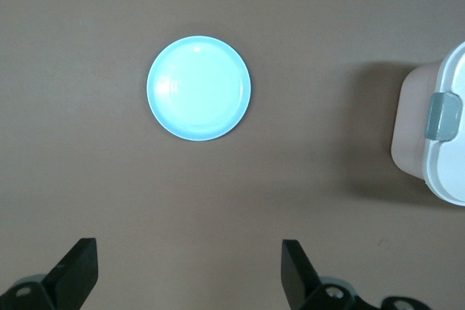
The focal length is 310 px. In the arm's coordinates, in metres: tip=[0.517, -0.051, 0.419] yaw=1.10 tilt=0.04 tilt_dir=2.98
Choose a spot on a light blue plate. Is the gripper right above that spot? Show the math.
Light blue plate: at (198, 82)
Spot straight below the gripper: (206, 160)
Gap right in the image ≈ -0.012 m
Gap up in the image ≈ 0.145 m
Image right, in the arm's axes = (cos(yaw), sin(yaw)) = (cos(1.10), sin(1.10)) = (0.454, 0.891)
Image up, in the arm's axes = (-sin(yaw), cos(yaw)) = (-0.891, 0.454)
Move = gap right × image right + gap up × image up = -0.012 × (0.454, 0.891) + 0.145 × (-0.891, 0.454) = (-0.135, 0.055) m
Target = tip + move = (0.517, -0.051) + (-0.135, 0.055) = (0.382, 0.004) m
Distance to move = √((-0.135)² + 0.055²) = 0.146 m
Lined up (within 0.02 m)? 0.146 ≥ 0.02, so no
